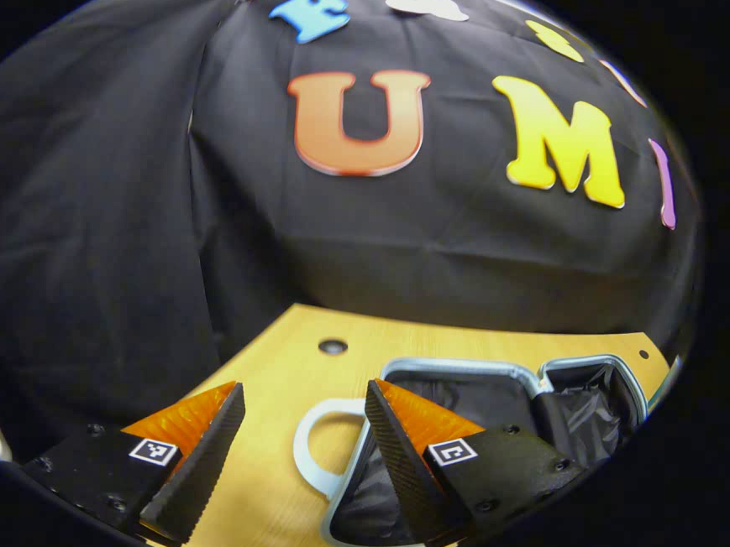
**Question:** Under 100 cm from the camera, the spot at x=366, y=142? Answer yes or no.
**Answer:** yes

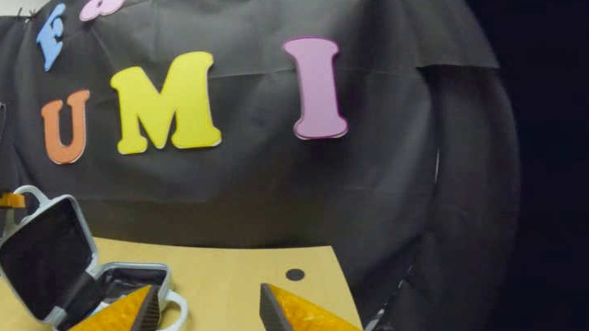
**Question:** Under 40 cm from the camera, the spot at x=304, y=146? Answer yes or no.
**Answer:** no

